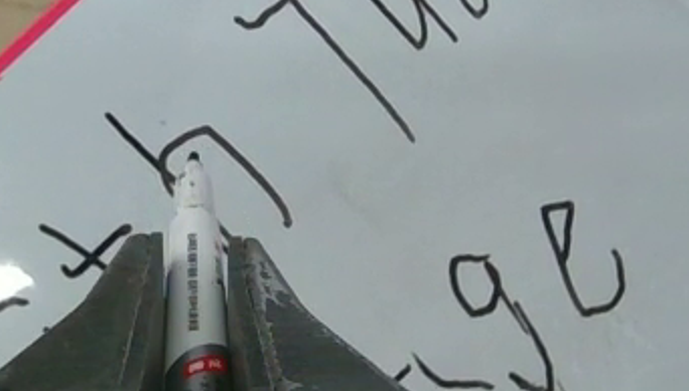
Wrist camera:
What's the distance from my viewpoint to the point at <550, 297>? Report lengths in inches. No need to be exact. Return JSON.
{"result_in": 14}

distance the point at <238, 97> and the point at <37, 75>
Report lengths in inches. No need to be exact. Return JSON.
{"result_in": 3}

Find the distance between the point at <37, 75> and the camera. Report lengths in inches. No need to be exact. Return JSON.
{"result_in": 12}

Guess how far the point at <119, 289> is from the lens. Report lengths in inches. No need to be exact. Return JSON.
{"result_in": 4}

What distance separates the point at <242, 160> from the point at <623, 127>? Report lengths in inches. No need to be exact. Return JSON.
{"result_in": 6}

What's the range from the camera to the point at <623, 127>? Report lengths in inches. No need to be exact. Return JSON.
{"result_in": 14}

